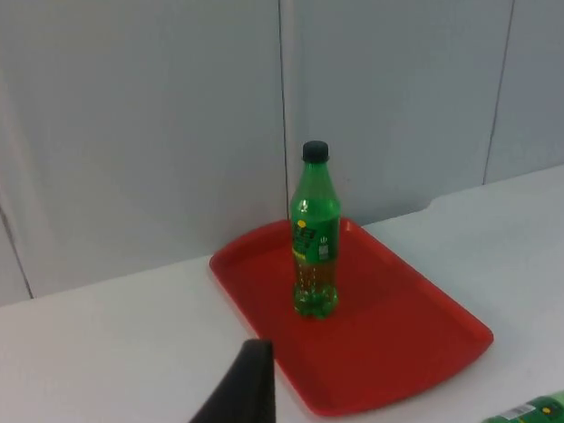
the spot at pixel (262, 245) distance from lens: 864 millimetres
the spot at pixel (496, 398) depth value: 85 millimetres
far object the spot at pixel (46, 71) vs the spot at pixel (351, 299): The spot at pixel (351, 299)
